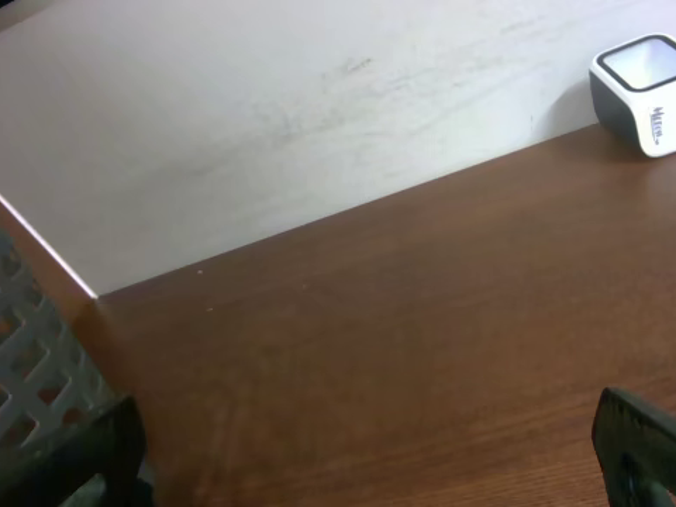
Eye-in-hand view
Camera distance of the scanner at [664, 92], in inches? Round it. about 16 in
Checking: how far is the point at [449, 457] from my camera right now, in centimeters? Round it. about 27 cm
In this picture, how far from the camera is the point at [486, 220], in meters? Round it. about 0.48 m
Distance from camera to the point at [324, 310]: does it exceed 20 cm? yep
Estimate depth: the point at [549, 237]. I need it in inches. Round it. about 16 in
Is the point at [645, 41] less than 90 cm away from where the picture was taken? yep
